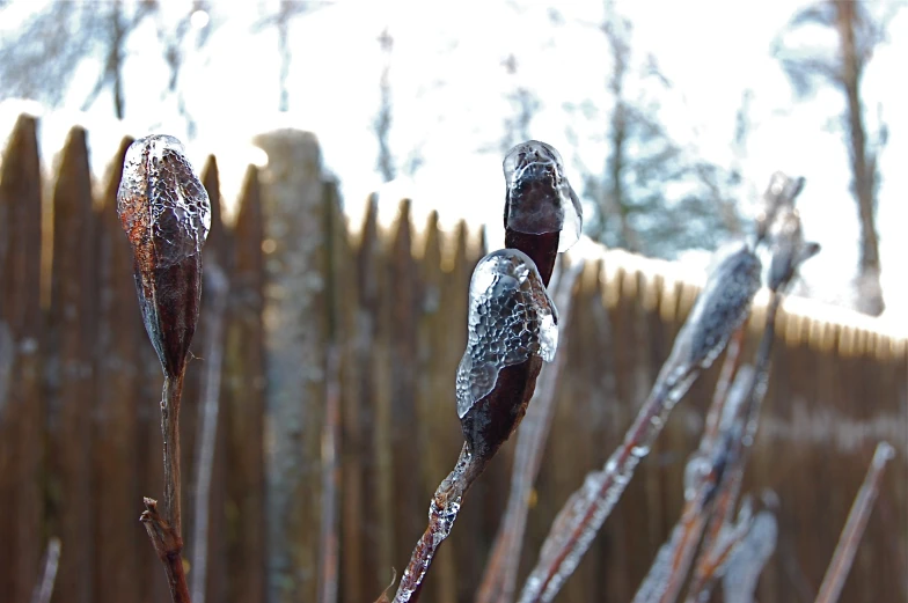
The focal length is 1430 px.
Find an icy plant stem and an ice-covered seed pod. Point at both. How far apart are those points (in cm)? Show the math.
Icy plant stem: pixel (438, 523), depth ≈ 25.7 cm
Ice-covered seed pod: pixel (166, 242), depth ≈ 26.6 cm
Gap in the image plane ≈ 7.2 cm
Depth gap = 26.6 − 25.7 = 0.9 cm
Distance = √(gap in the image plane² + depth gap²) = √(7.2² + 0.9²) = 7.3 cm
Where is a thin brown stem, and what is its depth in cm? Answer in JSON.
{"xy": [736, 468], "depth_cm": 46.0}
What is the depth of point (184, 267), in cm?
26.9
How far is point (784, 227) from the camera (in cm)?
45.2
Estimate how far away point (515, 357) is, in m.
0.255
